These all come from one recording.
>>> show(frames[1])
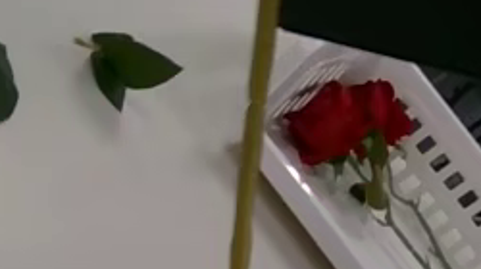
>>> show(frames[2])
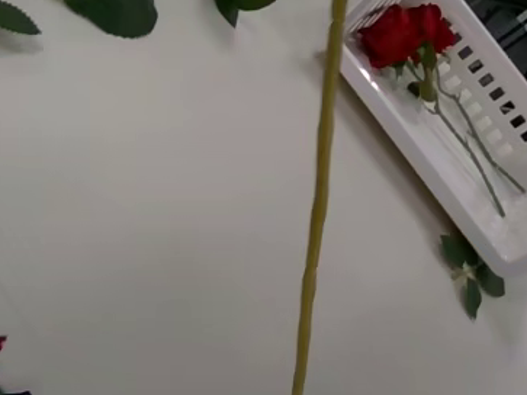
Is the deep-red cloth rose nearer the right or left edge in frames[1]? right
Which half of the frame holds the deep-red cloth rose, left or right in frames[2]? right
